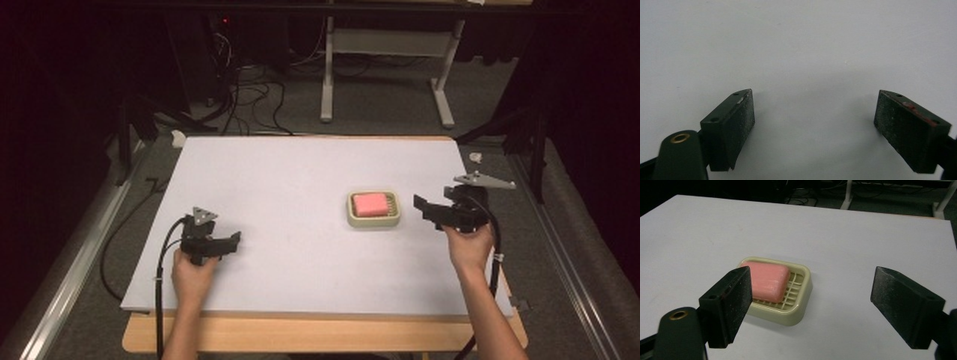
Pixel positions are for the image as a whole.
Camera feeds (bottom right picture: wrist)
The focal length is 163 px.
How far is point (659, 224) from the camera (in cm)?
45.4
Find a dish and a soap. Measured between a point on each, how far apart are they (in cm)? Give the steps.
Dish: pixel (799, 303), depth ≈ 20.9 cm
Soap: pixel (767, 280), depth ≈ 22.2 cm
Offset across the image ≈ 5.2 cm
Depth offset = 22.2 - 20.9 = 1.3 cm
Total distance = √(offset across the image² + depth offset²) = √(5.2² + 1.3²) = 5.4 cm
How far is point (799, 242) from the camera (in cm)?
33.1
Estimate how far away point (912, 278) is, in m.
0.247
